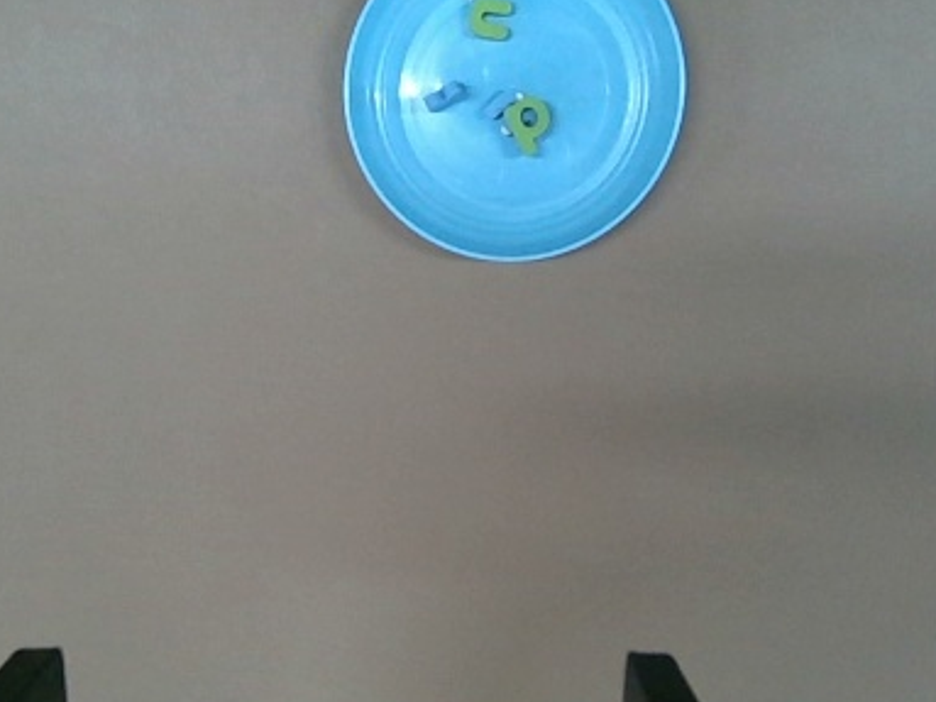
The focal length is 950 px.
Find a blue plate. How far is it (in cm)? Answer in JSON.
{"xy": [607, 155], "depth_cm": 57.4}
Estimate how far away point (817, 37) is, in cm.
56.2
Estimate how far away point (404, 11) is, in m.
0.561
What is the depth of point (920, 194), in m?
0.577
